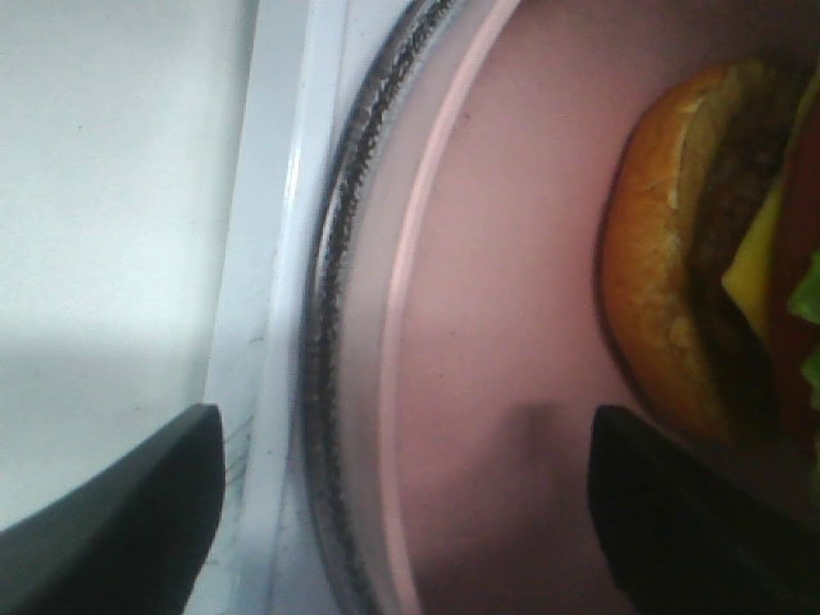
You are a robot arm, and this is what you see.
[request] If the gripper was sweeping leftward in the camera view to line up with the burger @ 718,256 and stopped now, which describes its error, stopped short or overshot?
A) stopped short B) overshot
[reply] B
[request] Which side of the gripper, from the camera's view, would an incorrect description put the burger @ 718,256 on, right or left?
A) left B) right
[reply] A
